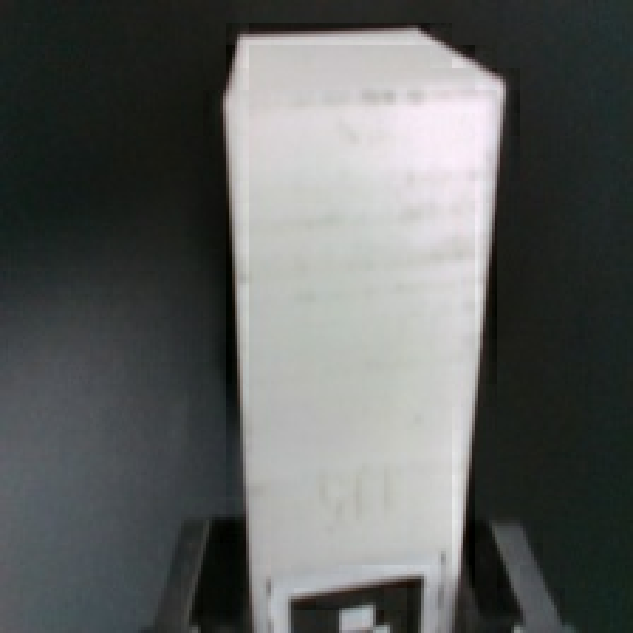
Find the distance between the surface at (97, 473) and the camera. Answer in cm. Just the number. 9.5
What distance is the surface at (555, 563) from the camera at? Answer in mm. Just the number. 129
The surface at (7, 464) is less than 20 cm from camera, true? Yes
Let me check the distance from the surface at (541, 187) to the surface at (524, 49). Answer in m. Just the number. 0.018
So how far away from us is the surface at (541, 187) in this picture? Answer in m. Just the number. 0.093
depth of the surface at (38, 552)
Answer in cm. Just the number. 9.8
